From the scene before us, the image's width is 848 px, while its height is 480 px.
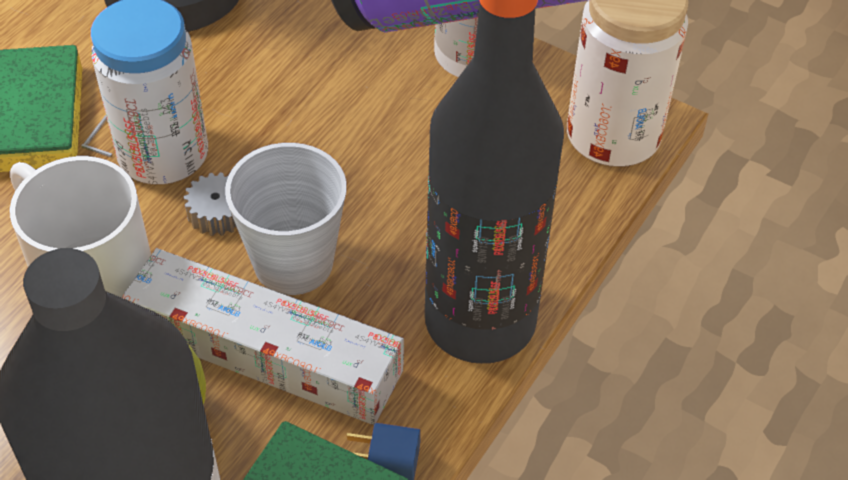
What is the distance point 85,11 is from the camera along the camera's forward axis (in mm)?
1082

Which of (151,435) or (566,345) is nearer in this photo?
(151,435)

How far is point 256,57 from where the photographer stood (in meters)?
1.05

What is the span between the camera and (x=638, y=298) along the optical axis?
2.05m

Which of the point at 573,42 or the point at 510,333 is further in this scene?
the point at 573,42

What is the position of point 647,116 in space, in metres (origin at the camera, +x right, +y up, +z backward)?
(0.157, 0.087, -0.944)

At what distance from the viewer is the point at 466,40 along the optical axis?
3.312 ft

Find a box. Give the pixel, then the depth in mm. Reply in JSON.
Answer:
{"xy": [273, 336], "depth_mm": 845}

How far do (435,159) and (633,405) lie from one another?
49.21 inches

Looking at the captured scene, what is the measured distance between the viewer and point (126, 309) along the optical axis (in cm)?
56.9

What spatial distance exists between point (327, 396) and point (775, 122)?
5.283 ft

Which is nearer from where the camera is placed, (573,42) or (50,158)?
(50,158)

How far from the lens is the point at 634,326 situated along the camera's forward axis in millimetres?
2021

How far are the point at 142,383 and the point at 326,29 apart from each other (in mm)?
557

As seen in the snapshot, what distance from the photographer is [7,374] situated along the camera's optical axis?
0.58 metres

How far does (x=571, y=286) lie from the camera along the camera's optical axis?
0.92 metres

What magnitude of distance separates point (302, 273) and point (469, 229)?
160 mm

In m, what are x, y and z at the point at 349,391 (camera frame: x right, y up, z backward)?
(-0.046, -0.094, -0.830)

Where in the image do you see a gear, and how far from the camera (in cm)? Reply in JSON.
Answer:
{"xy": [209, 205], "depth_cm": 93.7}
